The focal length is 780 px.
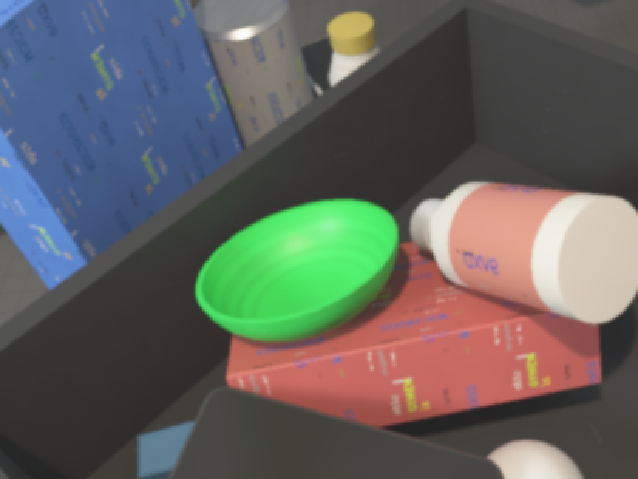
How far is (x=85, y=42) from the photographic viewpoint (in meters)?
0.46

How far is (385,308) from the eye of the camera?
0.40 meters

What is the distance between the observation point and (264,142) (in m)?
0.45

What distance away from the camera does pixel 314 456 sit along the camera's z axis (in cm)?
35.1

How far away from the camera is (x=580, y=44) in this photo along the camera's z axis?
45.8cm

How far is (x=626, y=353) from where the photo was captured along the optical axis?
44.2cm

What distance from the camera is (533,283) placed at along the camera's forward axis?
1.064 ft

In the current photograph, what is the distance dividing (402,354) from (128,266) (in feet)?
0.49

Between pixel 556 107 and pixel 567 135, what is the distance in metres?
0.02

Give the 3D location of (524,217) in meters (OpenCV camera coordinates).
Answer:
(0.089, -0.010, 0.332)

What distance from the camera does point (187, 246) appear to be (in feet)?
1.43

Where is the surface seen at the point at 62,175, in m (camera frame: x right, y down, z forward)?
(-0.143, -0.036, 0.462)

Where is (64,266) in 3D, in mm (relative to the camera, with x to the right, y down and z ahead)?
(-159, 17, 515)

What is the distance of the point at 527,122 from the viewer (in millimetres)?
532
